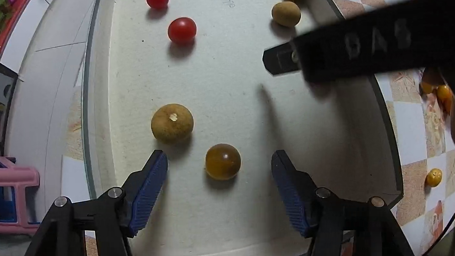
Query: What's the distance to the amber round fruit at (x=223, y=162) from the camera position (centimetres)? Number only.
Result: 11.3
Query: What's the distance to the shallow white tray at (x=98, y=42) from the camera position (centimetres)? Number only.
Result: 14.1
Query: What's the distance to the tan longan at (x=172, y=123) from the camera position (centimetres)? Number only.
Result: 11.4
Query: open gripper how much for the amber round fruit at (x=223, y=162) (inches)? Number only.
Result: 0.9
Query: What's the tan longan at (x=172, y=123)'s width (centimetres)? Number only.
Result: 2.7
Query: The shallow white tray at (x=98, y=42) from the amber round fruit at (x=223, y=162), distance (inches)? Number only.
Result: 5.4
